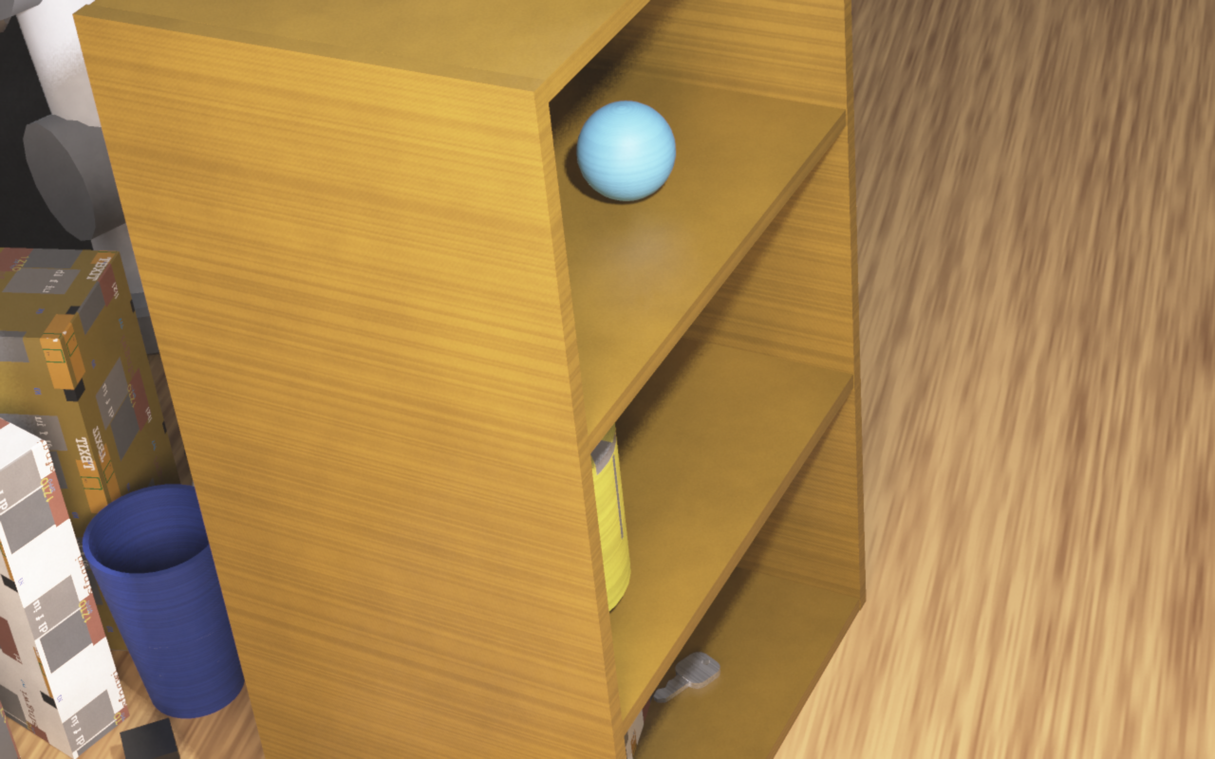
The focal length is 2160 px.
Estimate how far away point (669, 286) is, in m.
0.82
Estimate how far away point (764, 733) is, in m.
1.01
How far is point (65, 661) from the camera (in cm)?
102.4
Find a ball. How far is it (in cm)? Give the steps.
Location: (626, 151)
Edge pixels: (591, 115), (660, 185)
Size in the image = sqrt((660 - 591)^2 + (185 - 115)^2) = 98 px
Physical size ≈ 3.9 cm
Depth = focal length * physical size / size in the image = 2160 * 3.9 / 98 = 86.0 cm
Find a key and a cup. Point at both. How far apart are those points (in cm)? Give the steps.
Key: at (690, 675), depth ≈ 104.4 cm
Cup: at (169, 602), depth ≈ 101.2 cm
Difference in the image plane ≈ 24.8 cm
Depth difference = 104.4 - 101.2 = 3.2 cm
Straight-line distance = sqrt(difference in the image plane^2 + depth difference^2) = sqrt(24.8^2 + 3.2^2) = 25.0 cm
